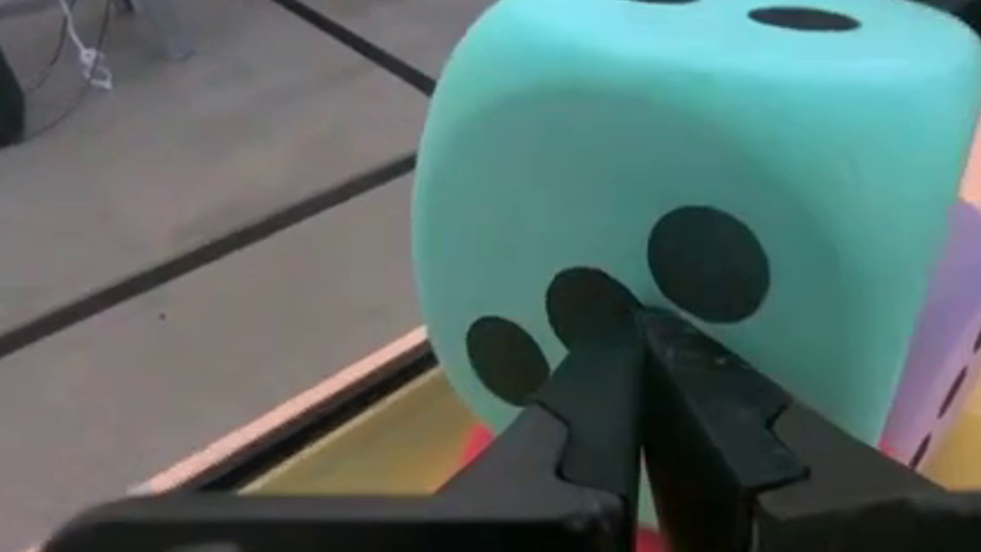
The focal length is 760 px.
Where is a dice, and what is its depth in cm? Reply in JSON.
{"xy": [700, 126], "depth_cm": 9.3}
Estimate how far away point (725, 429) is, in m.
0.07
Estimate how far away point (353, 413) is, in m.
0.25
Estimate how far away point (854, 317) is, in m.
0.09
